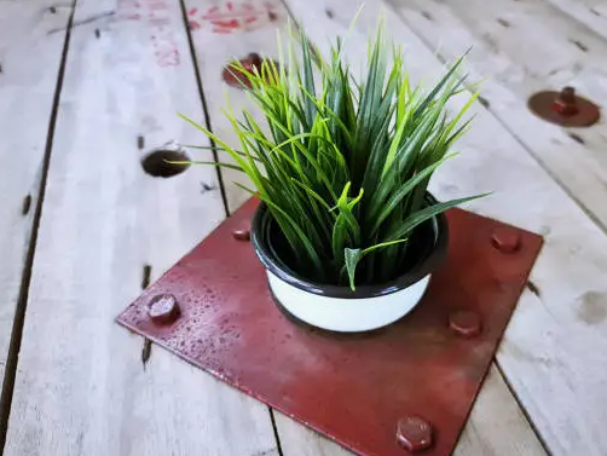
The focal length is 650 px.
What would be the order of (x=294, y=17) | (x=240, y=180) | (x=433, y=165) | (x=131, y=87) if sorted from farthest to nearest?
(x=294, y=17)
(x=131, y=87)
(x=240, y=180)
(x=433, y=165)

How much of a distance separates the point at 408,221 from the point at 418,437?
156 mm

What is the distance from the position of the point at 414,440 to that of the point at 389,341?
0.09 metres

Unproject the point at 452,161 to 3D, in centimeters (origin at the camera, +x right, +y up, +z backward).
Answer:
(17, 8, -75)

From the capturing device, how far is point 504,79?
881mm

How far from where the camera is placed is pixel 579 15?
1023 millimetres

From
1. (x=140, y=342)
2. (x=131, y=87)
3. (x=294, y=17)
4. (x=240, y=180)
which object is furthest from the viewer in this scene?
(x=294, y=17)

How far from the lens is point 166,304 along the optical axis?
1.88 feet

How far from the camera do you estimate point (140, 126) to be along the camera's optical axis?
824 millimetres

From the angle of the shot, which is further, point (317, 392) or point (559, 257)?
point (559, 257)

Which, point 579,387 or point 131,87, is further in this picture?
point 131,87

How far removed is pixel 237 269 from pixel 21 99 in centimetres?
45

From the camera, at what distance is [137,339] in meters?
0.55

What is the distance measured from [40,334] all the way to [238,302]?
0.55 ft

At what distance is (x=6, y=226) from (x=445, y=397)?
471 mm

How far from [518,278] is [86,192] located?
18.2 inches

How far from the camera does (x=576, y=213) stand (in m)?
0.67

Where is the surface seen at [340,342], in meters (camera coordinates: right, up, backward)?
(0.03, -0.10, -0.54)

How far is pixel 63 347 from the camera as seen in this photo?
0.55 m

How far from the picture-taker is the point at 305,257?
525mm

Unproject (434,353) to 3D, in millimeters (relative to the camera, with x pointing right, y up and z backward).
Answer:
(107, -103, -525)

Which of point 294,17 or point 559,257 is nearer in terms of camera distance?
point 559,257

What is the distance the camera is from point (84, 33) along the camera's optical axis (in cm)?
103
